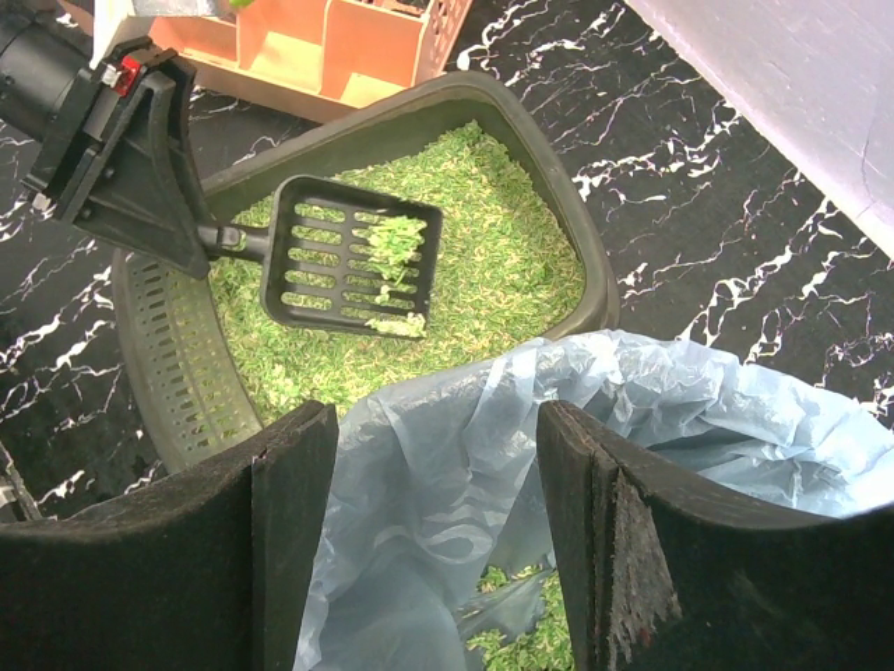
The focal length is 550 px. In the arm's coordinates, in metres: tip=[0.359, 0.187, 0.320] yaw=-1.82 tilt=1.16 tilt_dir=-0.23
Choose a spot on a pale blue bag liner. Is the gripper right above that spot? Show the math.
Pale blue bag liner: pixel (436, 464)
Where the gripper would land: (424, 419)
Offset right in the picture ≈ 0.002 m
Offset up in the picture ≈ -0.014 m
Picture right, in the arm's axes = (cos(yaw), sin(yaw)) = (cos(-1.82), sin(-1.82)) = (-0.247, -0.969)
Picture up, in the arm's axes = (-sin(yaw), cos(yaw)) = (0.969, -0.247)
Move = offset right * picture right + offset up * picture up = 0.002 * (-0.247, -0.969) + (-0.014) * (0.969, -0.247) = (-0.014, 0.002) m
Target = tip + move = (0.359, 0.187) + (-0.014, 0.002) = (0.345, 0.189) m
Length of the move = sqrt((-0.014)^2 + 0.002^2) = 0.014 m
Lined up (within 0.02 m)? 0.014 < 0.02, so yes
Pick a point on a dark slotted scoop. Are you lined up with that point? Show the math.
Dark slotted scoop: pixel (321, 283)
Where the gripper would land: (424, 419)
Offset right in the picture ≈ -0.083 m
Offset up in the picture ≈ 0.120 m
Picture right, in the arm's axes = (cos(yaw), sin(yaw)) = (cos(-1.82), sin(-1.82)) = (-0.247, -0.969)
Picture up, in the arm's axes = (-sin(yaw), cos(yaw)) = (0.969, -0.247)
Move = offset right * picture right + offset up * picture up = -0.083 * (-0.247, -0.969) + 0.120 * (0.969, -0.247) = (0.137, 0.051) m
Target = tip + move = (0.359, 0.187) + (0.137, 0.051) = (0.496, 0.238) m
Length of the move = sqrt(0.137^2 + 0.051^2) = 0.146 m
Lined up (within 0.02 m)? 0.146 >= 0.02, so no
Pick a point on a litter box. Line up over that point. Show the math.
Litter box: pixel (197, 408)
Where the gripper would land: (424, 419)
Offset right in the picture ≈ -0.171 m
Offset up in the picture ≈ 0.035 m
Picture right, in the arm's axes = (cos(yaw), sin(yaw)) = (cos(-1.82), sin(-1.82)) = (-0.247, -0.969)
Picture up, in the arm's axes = (-sin(yaw), cos(yaw)) = (0.969, -0.247)
Move = offset right * picture right + offset up * picture up = -0.171 * (-0.247, -0.969) + 0.035 * (0.969, -0.247) = (0.076, 0.157) m
Target = tip + move = (0.359, 0.187) + (0.076, 0.157) = (0.435, 0.344) m
Length of the move = sqrt(0.076^2 + 0.157^2) = 0.174 m
Lined up before moving (within 0.02 m)? 0.174 >= 0.02, so no
